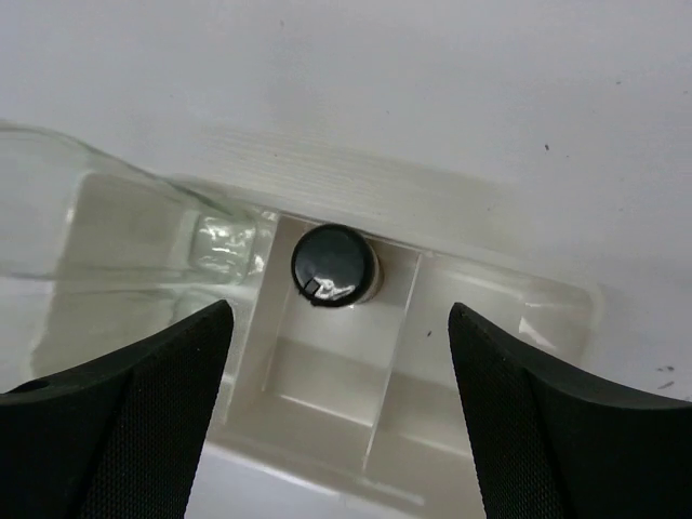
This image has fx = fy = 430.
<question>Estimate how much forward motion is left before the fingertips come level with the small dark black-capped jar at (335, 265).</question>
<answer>Approx. 4.5 centimetres</answer>
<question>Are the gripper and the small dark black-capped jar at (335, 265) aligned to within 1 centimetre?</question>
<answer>Nope</answer>
